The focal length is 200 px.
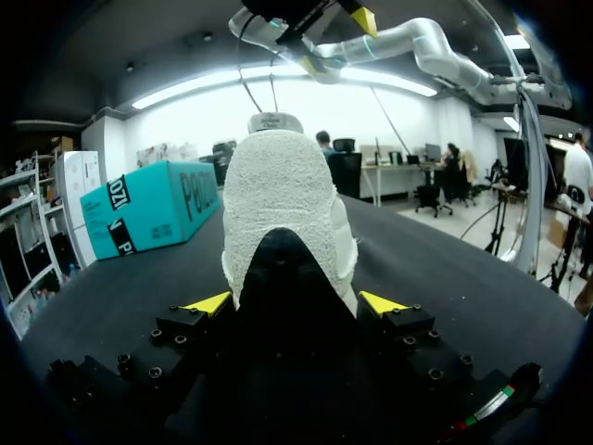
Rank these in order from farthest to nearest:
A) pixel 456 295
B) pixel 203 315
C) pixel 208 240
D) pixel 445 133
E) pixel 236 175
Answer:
pixel 445 133
pixel 208 240
pixel 456 295
pixel 236 175
pixel 203 315

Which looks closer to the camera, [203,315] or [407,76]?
[203,315]

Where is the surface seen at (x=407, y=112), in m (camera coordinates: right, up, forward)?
(2.384, 2.486, 3.201)

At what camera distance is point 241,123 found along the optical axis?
9.045 feet

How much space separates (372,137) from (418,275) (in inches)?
149.27

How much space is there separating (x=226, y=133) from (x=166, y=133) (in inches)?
44.92

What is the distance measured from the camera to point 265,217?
0.287ft

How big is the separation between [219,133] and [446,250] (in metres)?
3.312

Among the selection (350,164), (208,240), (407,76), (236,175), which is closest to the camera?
(236,175)

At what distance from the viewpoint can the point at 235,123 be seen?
2.739 metres

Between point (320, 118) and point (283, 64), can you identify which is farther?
point (320, 118)

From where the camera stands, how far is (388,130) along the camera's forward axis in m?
3.248

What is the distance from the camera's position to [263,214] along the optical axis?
3.45 inches

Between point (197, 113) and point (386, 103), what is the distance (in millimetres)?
3568

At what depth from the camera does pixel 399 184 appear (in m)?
3.565

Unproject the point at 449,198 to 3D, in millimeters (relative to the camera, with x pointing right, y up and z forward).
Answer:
(2769, 522, 2726)

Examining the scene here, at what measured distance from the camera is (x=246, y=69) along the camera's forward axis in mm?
2090

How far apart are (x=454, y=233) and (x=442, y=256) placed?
2.414m

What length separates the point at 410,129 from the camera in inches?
130.72

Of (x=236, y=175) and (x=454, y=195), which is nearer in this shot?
(x=236, y=175)

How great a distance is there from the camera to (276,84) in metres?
2.666

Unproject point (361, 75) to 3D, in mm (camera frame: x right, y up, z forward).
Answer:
(1160, 2718, 2575)

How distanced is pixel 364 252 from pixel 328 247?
142mm
